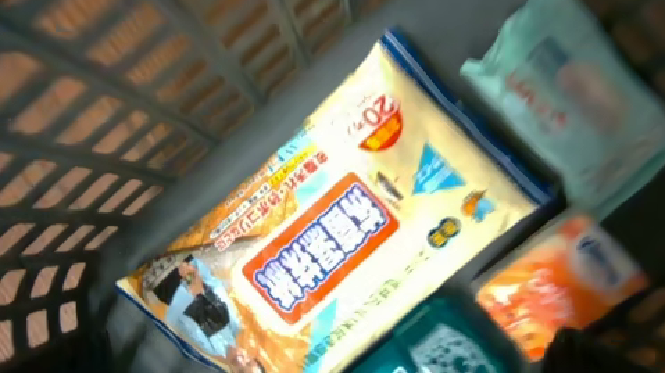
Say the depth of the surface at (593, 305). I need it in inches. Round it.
9 inches

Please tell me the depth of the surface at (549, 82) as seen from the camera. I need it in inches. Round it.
10 inches

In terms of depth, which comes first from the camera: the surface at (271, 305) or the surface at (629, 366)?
The surface at (629, 366)

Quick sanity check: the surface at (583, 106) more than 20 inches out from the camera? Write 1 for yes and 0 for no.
0

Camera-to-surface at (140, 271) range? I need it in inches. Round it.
11 inches

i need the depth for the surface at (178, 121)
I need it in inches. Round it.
9 inches

